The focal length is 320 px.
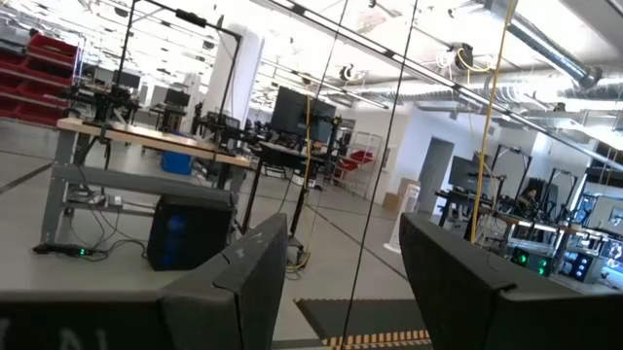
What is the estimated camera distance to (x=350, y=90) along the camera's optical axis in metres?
5.522

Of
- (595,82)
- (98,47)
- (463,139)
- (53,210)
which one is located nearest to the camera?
(53,210)

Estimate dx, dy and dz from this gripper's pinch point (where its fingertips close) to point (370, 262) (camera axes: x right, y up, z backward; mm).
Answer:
(592, -879, -3265)

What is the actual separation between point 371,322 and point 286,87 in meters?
1.927

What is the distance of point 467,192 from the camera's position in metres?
4.311

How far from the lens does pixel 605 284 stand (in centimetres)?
435.7

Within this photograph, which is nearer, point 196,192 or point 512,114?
point 196,192

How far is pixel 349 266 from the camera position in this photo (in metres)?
3.105

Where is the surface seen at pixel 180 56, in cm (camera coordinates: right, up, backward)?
(-189.3, 172.4, -444.6)

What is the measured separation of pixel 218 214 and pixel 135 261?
2.087 ft

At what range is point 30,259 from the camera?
6.082 feet

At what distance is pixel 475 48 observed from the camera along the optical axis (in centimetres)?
461.8

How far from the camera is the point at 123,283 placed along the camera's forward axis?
187.5 centimetres

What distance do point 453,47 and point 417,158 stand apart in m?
1.939

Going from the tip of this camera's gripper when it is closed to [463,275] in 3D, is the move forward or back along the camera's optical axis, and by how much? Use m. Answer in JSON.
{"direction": "back", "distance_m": 0.042}

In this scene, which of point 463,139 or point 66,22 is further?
point 463,139

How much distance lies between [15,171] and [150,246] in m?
2.166

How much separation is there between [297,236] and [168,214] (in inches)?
63.97

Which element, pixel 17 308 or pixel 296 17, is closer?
pixel 17 308

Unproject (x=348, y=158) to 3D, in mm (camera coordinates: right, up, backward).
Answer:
(651, 360, -5904)

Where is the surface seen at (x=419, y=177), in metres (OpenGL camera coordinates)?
(1.904, 0.014, -5.718)

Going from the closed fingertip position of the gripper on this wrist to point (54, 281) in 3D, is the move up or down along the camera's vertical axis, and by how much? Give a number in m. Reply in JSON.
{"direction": "down", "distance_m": 0.549}

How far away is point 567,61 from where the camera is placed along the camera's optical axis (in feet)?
11.674

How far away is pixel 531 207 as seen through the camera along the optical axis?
453.2 centimetres

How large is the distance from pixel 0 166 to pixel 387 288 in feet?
13.166

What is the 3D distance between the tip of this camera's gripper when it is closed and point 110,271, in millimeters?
2319

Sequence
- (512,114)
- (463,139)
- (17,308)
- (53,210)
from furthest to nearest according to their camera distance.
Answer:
(463,139), (512,114), (53,210), (17,308)
